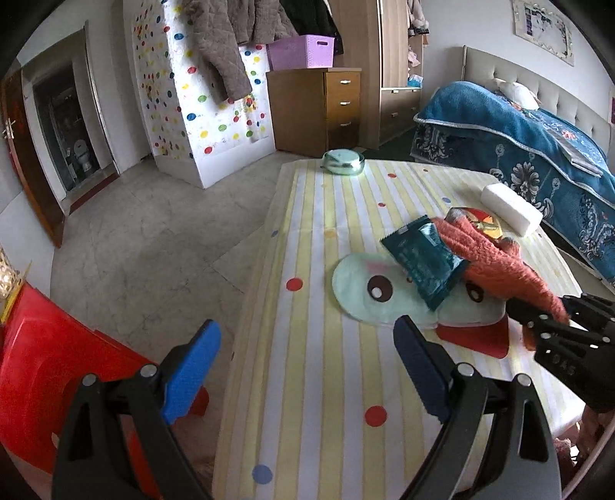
green tin (x, y) - (343, 162)
depth reading for the crumpled teal snack wrapper - 18.0 cm
